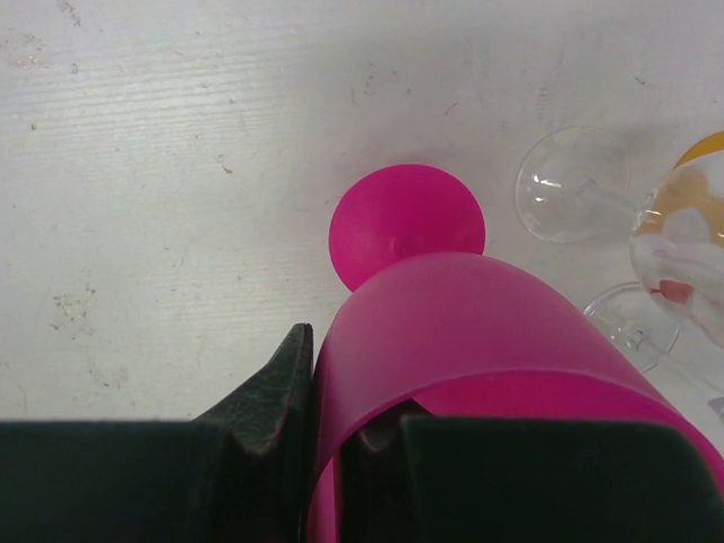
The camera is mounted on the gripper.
what is distance of the point at (663, 154) to the camera
1: 169 mm
2: 297 mm
Answer: 2: 297 mm
what is distance of the point at (439, 218) to the camera
1: 225 mm
2: 107 mm
Answer: 1: 225 mm
what is distance of the point at (715, 120) to the camera
1: 533 mm
2: 294 mm
Answer: 2: 294 mm
what is distance of the point at (654, 158) to the camera
1: 209 mm
2: 297 mm
3: 147 mm
Answer: 2: 297 mm
what is distance of the point at (144, 397) to the camera
1: 181 mm
2: 307 mm
3: 521 mm
4: 107 mm
Answer: 2: 307 mm
what is distance of the point at (462, 507) to the camera
1: 63 mm
2: 32 mm
Answer: 2: 32 mm
